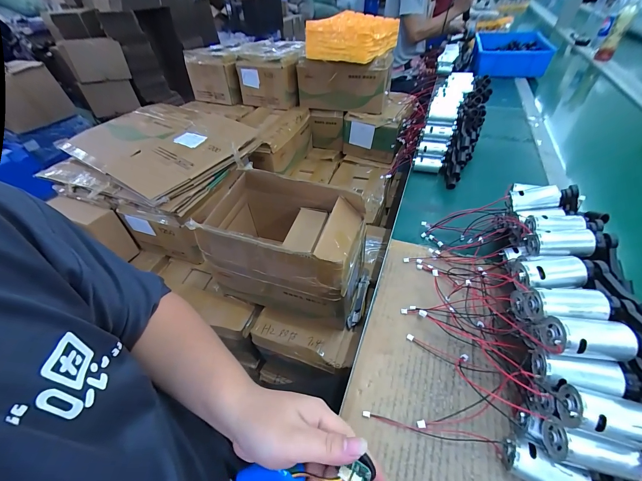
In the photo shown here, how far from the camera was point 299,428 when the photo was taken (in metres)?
0.231

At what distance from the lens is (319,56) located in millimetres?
985

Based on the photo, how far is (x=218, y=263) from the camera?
0.615 m

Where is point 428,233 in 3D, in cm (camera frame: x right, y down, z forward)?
(20.4, -1.3, 52.0)

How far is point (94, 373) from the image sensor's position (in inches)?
8.42

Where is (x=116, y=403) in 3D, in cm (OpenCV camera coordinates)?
(-16.6, 13.3, 22.2)

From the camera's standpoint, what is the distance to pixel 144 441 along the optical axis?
0.780 ft

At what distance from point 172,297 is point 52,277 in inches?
6.71

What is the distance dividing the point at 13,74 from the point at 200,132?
1838mm

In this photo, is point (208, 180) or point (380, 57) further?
point (380, 57)

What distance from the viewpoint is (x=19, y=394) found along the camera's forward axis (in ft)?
0.543

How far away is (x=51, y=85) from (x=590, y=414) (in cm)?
272.2

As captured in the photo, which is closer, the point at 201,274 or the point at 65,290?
the point at 65,290

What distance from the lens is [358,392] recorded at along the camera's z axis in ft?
1.097

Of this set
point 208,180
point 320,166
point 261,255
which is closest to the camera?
point 261,255

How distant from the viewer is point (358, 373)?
1.144ft

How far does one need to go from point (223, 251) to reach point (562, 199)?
0.590 m

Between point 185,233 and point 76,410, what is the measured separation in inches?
23.33

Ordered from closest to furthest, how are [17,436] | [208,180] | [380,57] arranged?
[17,436], [208,180], [380,57]

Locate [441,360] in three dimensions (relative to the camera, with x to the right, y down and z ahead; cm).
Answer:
(15.6, 15.4, 35.2)

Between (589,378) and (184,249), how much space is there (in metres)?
0.846

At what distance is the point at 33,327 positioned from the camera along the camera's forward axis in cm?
18.2
